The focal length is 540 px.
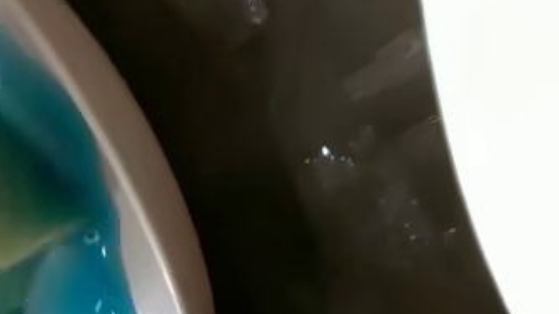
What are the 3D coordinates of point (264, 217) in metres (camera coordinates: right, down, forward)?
(-0.003, 0.010, 0.086)

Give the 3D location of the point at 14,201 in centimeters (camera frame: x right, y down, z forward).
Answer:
(-4.4, 0.7, 8.4)

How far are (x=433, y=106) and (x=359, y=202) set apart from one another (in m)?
0.02

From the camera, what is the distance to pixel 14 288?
4.02 inches

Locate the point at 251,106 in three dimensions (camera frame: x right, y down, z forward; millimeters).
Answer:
(-4, -8, 80)

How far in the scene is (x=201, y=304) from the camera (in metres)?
0.08

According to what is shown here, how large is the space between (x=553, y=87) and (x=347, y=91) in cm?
2.3

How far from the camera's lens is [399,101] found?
7.2cm

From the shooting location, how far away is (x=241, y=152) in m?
0.08

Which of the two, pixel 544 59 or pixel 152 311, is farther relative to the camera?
pixel 152 311

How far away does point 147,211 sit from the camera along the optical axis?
0.08 m

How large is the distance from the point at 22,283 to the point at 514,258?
87 millimetres

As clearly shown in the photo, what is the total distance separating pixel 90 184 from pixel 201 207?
2.0cm

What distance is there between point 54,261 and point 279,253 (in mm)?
47

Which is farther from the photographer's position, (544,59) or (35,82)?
(35,82)

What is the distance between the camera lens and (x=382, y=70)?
71 millimetres

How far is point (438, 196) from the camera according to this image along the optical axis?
0.07 meters

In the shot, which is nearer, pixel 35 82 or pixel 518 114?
pixel 518 114

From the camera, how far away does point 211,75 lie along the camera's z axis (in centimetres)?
8.2

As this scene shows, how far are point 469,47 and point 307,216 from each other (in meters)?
0.03

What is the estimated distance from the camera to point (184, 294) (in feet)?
0.27
